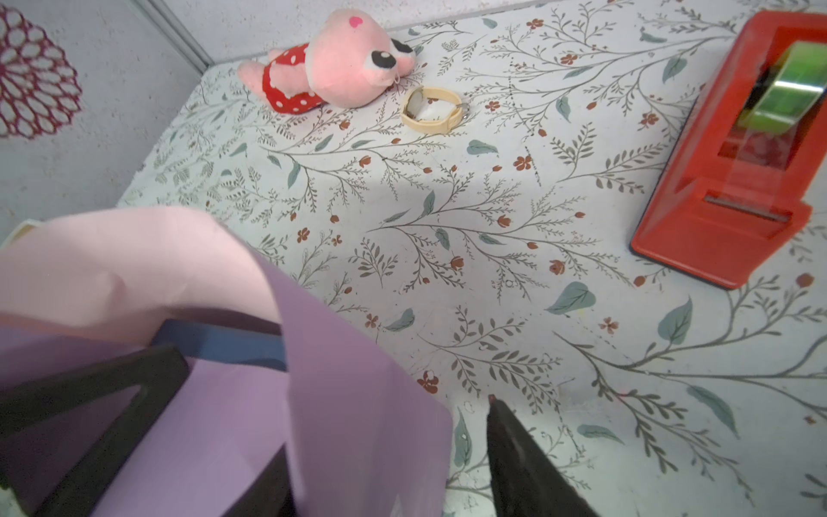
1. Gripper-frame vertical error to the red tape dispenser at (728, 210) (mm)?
38 millimeters up
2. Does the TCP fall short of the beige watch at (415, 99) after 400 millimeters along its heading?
No
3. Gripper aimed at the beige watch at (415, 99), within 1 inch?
No
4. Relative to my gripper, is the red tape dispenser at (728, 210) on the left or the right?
Right
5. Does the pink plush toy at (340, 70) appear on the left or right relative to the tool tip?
Left
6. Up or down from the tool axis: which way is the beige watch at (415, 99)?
Up
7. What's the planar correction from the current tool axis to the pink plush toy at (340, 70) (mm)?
73 millimeters left, 110 millimeters up
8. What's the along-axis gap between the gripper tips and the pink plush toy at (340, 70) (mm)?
301 millimeters
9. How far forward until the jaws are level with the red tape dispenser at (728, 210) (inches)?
3.1 inches
